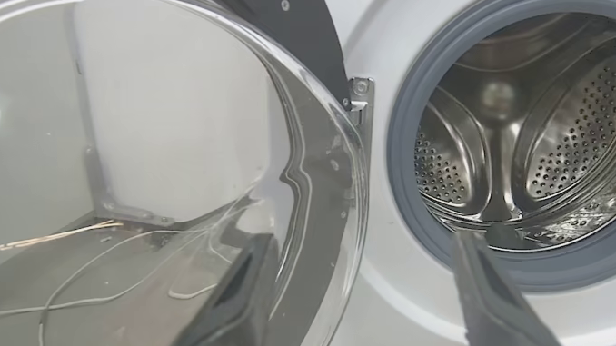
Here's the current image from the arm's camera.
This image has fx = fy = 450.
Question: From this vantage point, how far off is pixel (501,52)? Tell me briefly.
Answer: Roughly 29.9in.

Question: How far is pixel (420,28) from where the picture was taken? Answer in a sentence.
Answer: I'd estimate 17.7in.

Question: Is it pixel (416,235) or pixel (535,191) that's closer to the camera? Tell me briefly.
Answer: Closer: pixel (416,235)

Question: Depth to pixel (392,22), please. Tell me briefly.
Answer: Somewhere near 17.8in.

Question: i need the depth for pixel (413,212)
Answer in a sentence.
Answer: I'd say 20.0in.

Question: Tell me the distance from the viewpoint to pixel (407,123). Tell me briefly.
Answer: 18.7in, roughly.

